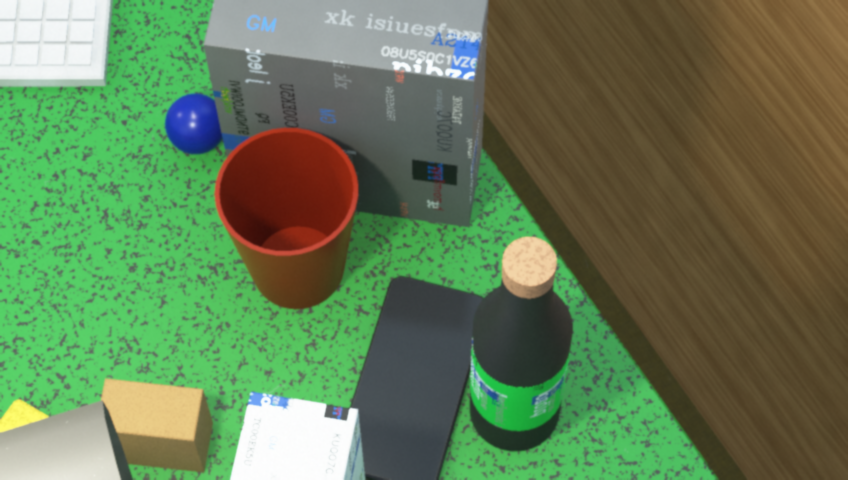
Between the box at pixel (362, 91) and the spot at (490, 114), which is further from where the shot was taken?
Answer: spot at (490, 114)
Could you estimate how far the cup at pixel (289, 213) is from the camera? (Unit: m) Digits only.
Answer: 1.32
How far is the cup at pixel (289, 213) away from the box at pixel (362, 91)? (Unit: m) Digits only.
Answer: 0.16
